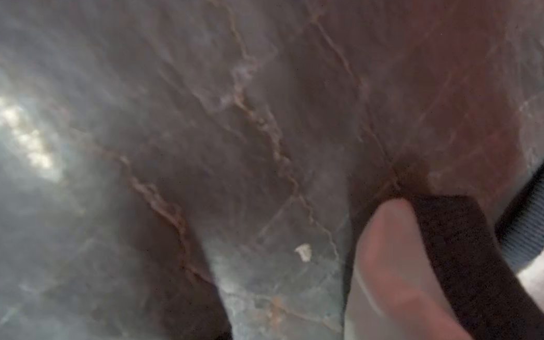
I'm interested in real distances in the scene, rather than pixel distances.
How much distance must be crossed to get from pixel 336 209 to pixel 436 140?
32 mm

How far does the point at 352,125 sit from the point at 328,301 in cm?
5.1

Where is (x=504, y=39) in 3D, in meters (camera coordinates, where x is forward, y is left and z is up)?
(0.079, -0.059, 0.031)

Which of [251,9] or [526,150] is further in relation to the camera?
[526,150]

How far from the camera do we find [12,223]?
0.077 meters

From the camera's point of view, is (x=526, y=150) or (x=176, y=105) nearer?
(x=176, y=105)

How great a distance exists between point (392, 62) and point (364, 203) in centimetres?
3.5

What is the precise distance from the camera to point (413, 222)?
8.4 cm

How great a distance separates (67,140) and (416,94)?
0.074 m

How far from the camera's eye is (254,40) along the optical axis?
0.230ft

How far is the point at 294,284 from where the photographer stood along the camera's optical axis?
98mm

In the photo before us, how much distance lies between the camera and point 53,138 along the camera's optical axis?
2.82 inches

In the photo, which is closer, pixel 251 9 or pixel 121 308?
pixel 251 9

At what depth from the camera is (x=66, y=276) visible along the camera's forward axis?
0.275 ft

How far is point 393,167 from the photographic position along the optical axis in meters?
0.088

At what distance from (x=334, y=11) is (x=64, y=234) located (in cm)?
6.9

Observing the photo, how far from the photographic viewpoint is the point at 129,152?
0.246 ft

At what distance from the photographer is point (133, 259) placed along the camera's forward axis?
0.085 metres

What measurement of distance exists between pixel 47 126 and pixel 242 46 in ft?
0.122

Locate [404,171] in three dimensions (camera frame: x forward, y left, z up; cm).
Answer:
(8.9, -3.6, 0.0)

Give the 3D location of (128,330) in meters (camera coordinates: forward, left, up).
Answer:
(0.093, 0.033, -0.036)
